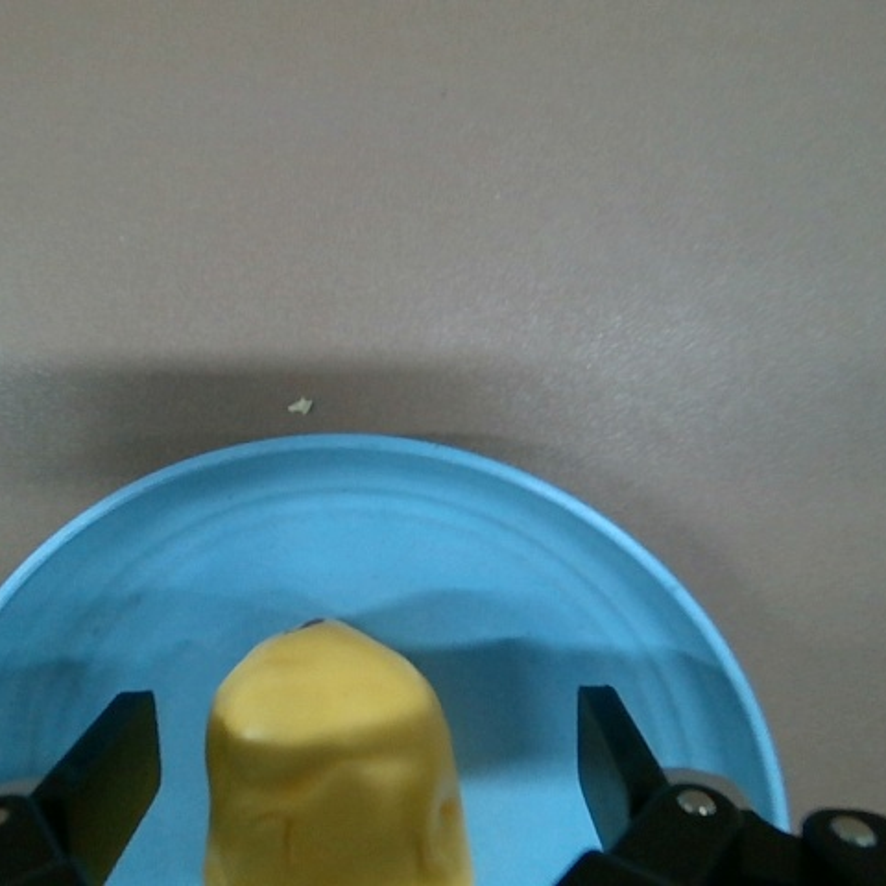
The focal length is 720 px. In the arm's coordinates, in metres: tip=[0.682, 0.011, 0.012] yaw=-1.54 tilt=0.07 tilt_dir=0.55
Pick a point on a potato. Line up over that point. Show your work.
Potato: at (335, 765)
Going straight down, the gripper lands at: (369, 705)
Offset right in the picture ≈ -0.004 m
Offset up in the picture ≈ -0.003 m
Picture right, in the arm's axes = (cos(yaw), sin(yaw)) = (cos(-1.54), sin(-1.54)) = (0.031, -1.000)
Picture up, in the arm's axes = (-sin(yaw), cos(yaw)) = (1.000, 0.031)
Move = offset right × picture right + offset up × picture up = -0.004 × (0.031, -1.000) + (-0.003) × (1.000, 0.031) = (-0.003, 0.004) m
Target = tip + move = (0.682, 0.011) + (-0.003, 0.004) = (0.679, 0.015) m
Length of the move = √((-0.003)² + 0.004²) = 0.005 m
Lined up before the move (within 0.02 m)? 0.005 < 0.02, so yes
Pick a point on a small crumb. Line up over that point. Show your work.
Small crumb: at (301, 403)
Going straight down, the gripper lands at: (369, 705)
Offset right in the picture ≈ -0.017 m
Offset up in the picture ≈ 0.070 m
Picture right, in the arm's axes = (cos(yaw), sin(yaw)) = (cos(-1.54), sin(-1.54)) = (0.031, -1.000)
Picture up, in the arm's axes = (-sin(yaw), cos(yaw)) = (1.000, 0.031)
Move = offset right × picture right + offset up × picture up = -0.017 × (0.031, -1.000) + 0.070 × (1.000, 0.031) = (0.069, 0.019) m
Target = tip + move = (0.682, 0.011) + (0.069, 0.019) = (0.751, 0.030) m
Length of the move = √(0.069² + 0.019²) = 0.072 m
Lined up before the move (within 0.02 m)? 0.072 ≥ 0.02, so no
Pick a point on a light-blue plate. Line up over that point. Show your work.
Light-blue plate: at (375, 526)
Going straight down, the gripper lands at: (369, 705)
Offset right in the picture ≈ 0.001 m
Offset up in the picture ≈ 0.040 m
Picture right, in the arm's axes = (cos(yaw), sin(yaw)) = (cos(-1.54), sin(-1.54)) = (0.031, -1.000)
Picture up, in the arm's axes = (-sin(yaw), cos(yaw)) = (1.000, 0.031)
Move = offset right × picture right + offset up × picture up = 0.001 × (0.031, -1.000) + 0.040 × (1.000, 0.031) = (0.040, 0.000) m
Target = tip + move = (0.682, 0.011) + (0.040, 0.000) = (0.722, 0.011) m
Length of the move = √(0.040² + 0.000²) = 0.040 m
Lined up before the move (within 0.02 m)? 0.040 ≥ 0.02, so no
